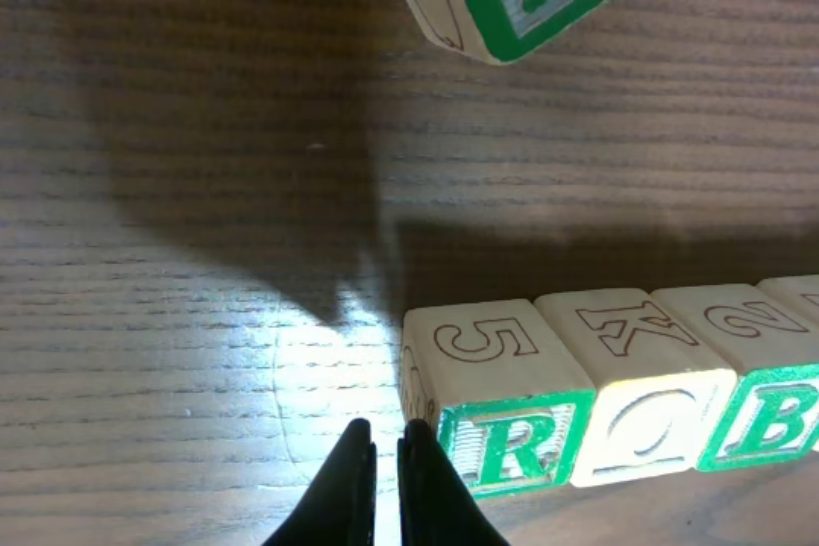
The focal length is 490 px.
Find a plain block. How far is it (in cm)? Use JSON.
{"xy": [495, 384], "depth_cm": 8.9}
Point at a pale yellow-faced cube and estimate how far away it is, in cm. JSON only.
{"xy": [663, 379], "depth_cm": 9.2}
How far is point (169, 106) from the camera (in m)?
0.081
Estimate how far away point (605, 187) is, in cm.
10.4
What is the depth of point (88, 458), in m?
0.115
